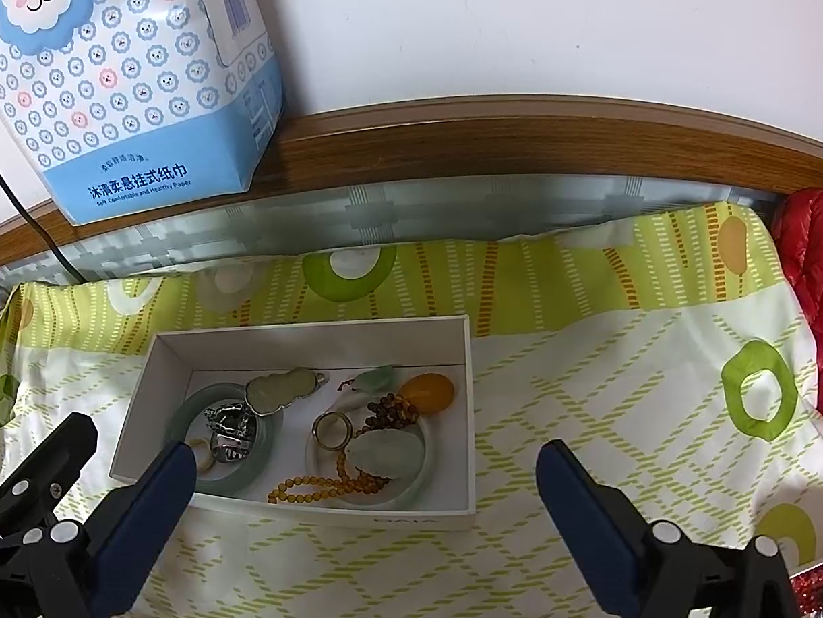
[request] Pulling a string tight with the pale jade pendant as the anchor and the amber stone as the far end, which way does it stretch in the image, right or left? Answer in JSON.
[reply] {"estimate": "right"}
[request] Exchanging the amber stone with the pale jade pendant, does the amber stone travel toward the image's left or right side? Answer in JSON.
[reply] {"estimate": "left"}
